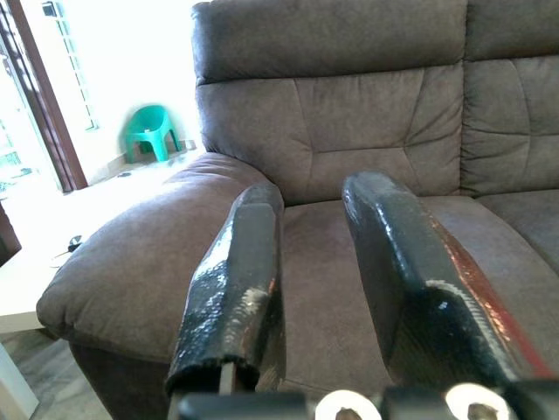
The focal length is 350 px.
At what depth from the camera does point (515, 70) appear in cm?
84.2

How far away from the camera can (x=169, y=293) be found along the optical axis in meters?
0.443

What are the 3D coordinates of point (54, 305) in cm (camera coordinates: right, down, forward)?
(-28.3, 13.3, 44.2)

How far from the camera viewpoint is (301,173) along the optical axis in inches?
34.65

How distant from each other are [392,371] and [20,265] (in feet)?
3.690

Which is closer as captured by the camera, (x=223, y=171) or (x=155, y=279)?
(x=155, y=279)

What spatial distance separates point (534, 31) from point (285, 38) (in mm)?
584

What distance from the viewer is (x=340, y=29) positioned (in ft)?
2.752

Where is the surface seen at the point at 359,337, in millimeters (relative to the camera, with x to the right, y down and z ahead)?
(115, 192, 489)

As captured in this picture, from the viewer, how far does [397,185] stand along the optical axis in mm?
80

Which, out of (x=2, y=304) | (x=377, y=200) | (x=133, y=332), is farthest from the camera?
(x=2, y=304)

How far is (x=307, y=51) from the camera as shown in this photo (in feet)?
2.825

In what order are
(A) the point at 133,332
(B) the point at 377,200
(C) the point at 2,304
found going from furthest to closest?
1. (C) the point at 2,304
2. (A) the point at 133,332
3. (B) the point at 377,200

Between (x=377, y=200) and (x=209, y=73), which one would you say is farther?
(x=209, y=73)

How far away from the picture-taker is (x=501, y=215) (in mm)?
762

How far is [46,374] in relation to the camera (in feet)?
3.395

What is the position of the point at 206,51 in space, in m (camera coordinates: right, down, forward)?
(-0.183, -0.386, 0.905)

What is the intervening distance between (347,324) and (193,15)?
0.845m

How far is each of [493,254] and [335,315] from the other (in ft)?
0.995

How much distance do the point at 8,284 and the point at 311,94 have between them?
2.907 ft

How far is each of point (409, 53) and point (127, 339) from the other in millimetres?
846

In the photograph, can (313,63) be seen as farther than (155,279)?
Yes

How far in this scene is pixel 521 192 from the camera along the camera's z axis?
0.848 meters
